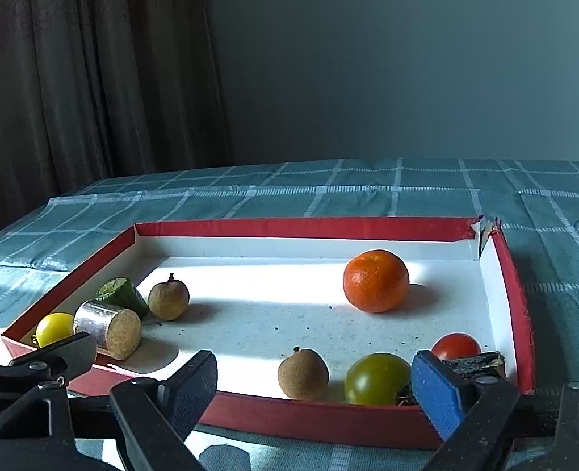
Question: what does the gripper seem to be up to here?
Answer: it looks like it's getting ready to pick up or sort items in a shallow box.

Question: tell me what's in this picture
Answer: a shallow box with a red rim and white inside sits on a checked cloth, holding an orange fruit, some smaller round fruits and a few other pieces, with dark gripper fingers at the front.

Question: is point 55,421 nearer to camera compared to the red tomato near 456,346
Answer: yep

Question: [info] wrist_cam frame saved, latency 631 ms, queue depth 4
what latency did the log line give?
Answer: the log line gave a latency of 631 ms.

